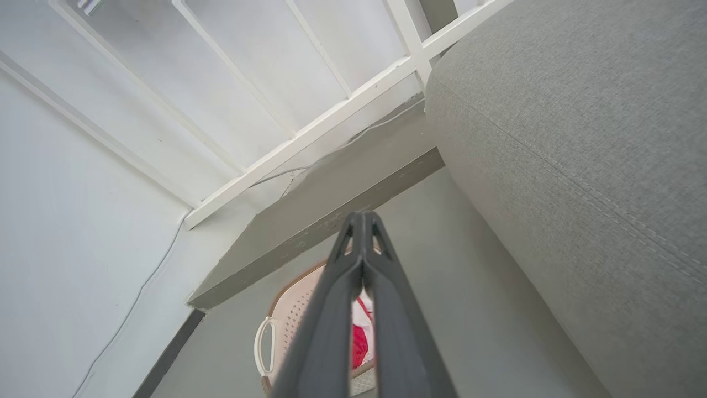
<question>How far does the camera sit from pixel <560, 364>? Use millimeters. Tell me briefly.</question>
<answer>Somewhere near 361mm.</answer>
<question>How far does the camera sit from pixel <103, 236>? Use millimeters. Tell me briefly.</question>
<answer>Somewhere near 708mm.</answer>
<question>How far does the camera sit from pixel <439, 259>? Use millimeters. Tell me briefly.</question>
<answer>Somewhere near 566mm.</answer>
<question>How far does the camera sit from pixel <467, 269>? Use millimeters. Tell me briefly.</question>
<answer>Somewhere near 522mm.</answer>
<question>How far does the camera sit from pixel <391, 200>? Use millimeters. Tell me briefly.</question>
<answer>Somewhere near 764mm.</answer>
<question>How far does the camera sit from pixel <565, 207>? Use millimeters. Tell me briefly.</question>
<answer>Somewhere near 209mm.</answer>
